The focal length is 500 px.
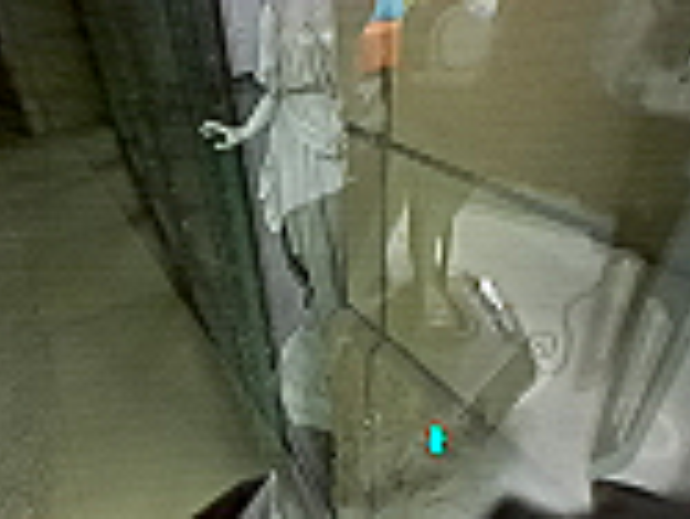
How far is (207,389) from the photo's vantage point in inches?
64.70

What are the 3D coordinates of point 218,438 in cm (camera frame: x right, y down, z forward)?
(-37.2, 52.9, 148.8)

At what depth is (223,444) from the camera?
1468mm

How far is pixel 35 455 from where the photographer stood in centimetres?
149.5

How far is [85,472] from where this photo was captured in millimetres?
1440

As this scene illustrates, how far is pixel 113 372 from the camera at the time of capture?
174.4cm

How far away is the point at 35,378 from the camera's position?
175.6cm

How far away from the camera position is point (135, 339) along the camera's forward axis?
6.102 feet

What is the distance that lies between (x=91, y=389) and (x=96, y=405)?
9.0cm

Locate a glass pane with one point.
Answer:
[173, 234]

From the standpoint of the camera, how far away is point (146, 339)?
6.078 feet

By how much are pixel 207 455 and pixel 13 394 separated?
75.4 cm

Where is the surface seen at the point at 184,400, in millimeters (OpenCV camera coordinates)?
(-506, 448, 1612)
